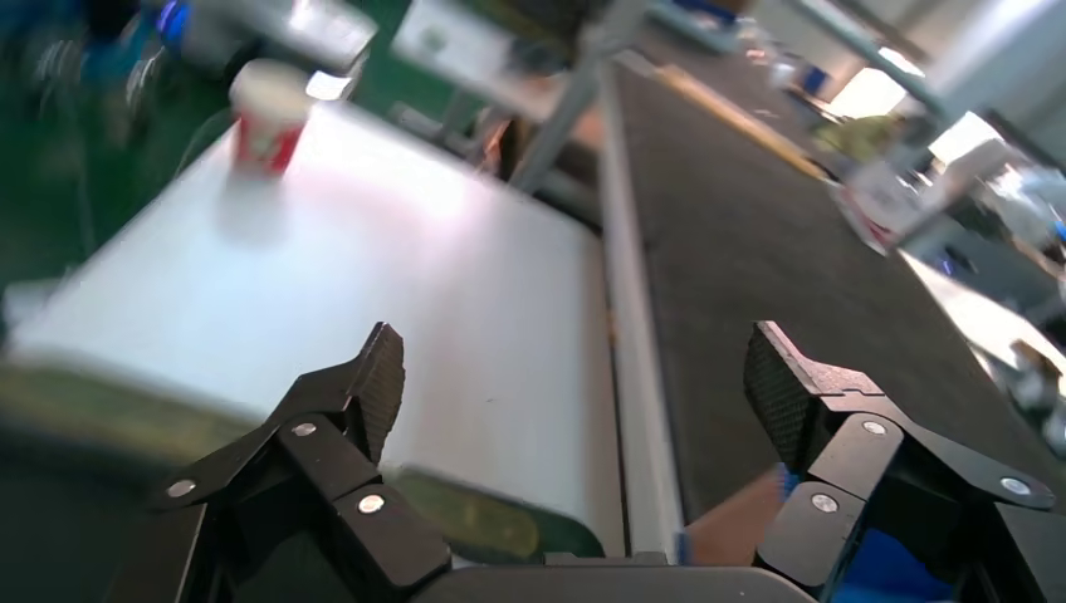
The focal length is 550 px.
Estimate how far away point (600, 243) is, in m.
0.93
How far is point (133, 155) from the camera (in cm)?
159.4
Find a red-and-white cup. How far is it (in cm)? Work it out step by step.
Location: (267, 121)
Edge pixels: (237, 119), (308, 115)
Span in pixels = √((308 - 237)² + (119 - 115)²) = 71 px
Real span ≈ 7.6 cm
Distance from the camera = focal length · real span / span in pixels = 550 · 7.6 / 71 = 58.9 cm
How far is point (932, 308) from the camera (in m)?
0.86
